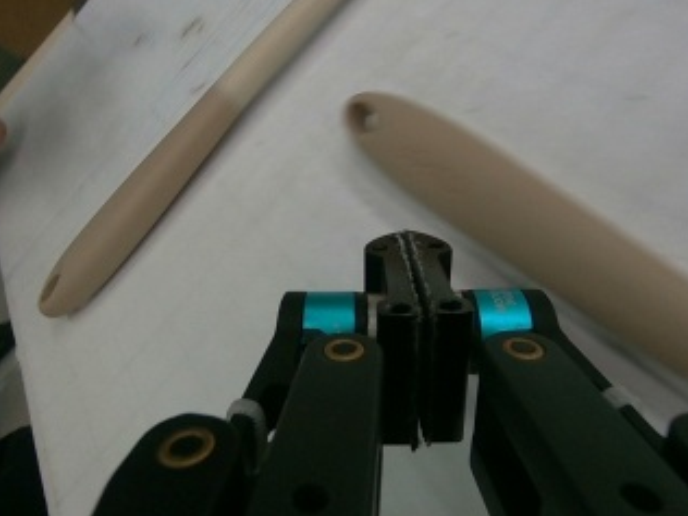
Query: Which one is closer to the lens, the spot at (201, 318) or the spot at (501, 325), in this image? Tell me briefly.
Result: It's the spot at (501, 325).
Query: Quick one: depth of the spot at (157, 238)? Tell me briefly.
Result: Close to 197 mm.
Query: ok so the spot at (292, 225) and the spot at (395, 467), which one is further away from the camera in this shot
Tell me briefly.
Result: Farther: the spot at (292, 225)
Query: Based on this photo, what's the distance between the spot at (541, 321) and the spot at (201, 318)? Tell me briefly.
Result: 121 mm or so.
Query: What distance separates the spot at (57, 218) from the camera? Tell me briefly.
Result: Estimated at 252 mm.
Query: Looking at this photo, what's the depth of the spot at (541, 321)? Tell me briefly.
Result: I'd say 77 mm.
Query: Measure the spot at (501, 325) to the spot at (292, 225), straight line. Tell me briefly.
Result: About 97 mm, straight-line.
